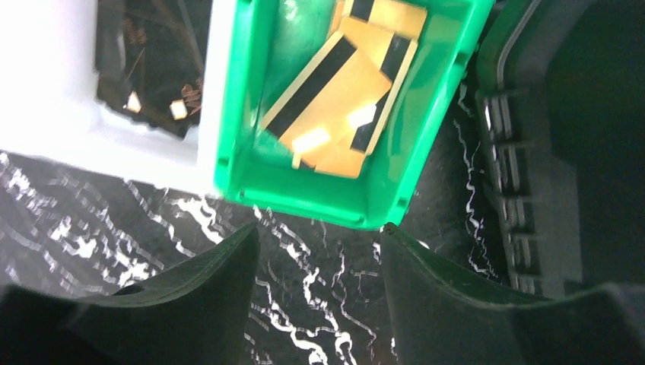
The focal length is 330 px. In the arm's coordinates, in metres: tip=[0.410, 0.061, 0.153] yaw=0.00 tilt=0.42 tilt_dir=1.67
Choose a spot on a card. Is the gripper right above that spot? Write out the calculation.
Card: at (341, 85)
Where the gripper would land: (325, 145)
Error right in the image ≈ 0.012 m
Error up in the image ≈ 0.044 m
Image right, in the arm's axes = (cos(yaw), sin(yaw)) = (cos(0.00), sin(0.00)) = (1.000, 0.000)
Image up, in the arm's axes = (-sin(yaw), cos(yaw)) = (0.000, 1.000)
Move = error right · image right + error up · image up = 0.012 · (1.000, 0.000) + 0.044 · (0.000, 1.000) = (0.012, 0.044) m
Target = tip + move = (0.410, 0.061) + (0.012, 0.044) = (0.422, 0.105) m
Length of the move = √(0.012² + 0.044²) = 0.046 m
Lined up (within 0.02 m)? 0.046 ≥ 0.02, so no
